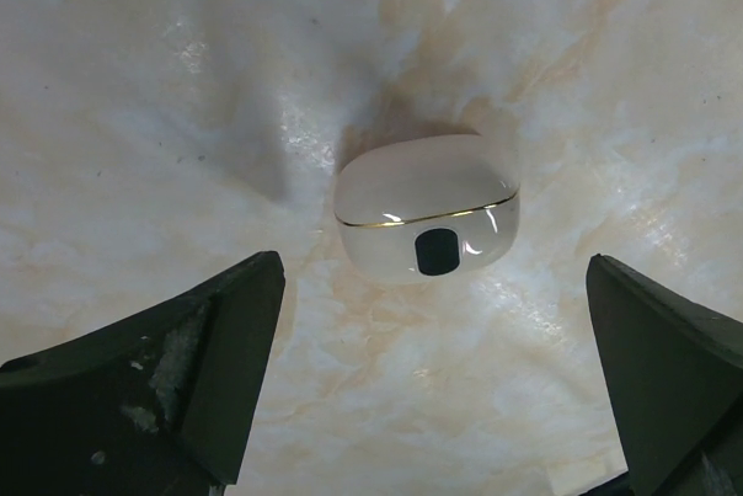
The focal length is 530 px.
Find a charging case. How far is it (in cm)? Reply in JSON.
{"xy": [427, 193], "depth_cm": 13.8}
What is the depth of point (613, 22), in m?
0.143
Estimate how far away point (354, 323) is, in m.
0.200
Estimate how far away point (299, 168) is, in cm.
15.6
